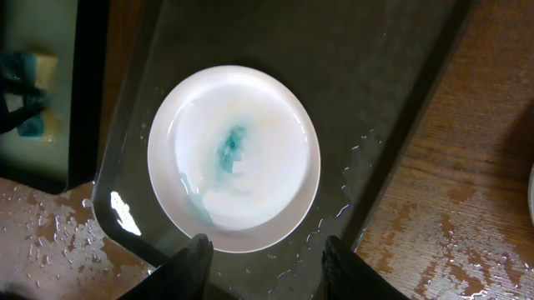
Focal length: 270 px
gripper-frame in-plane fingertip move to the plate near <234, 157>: 3.3 cm left / 5.7 cm down
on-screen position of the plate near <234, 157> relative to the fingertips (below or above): above
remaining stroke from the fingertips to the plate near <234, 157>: 18.7 cm
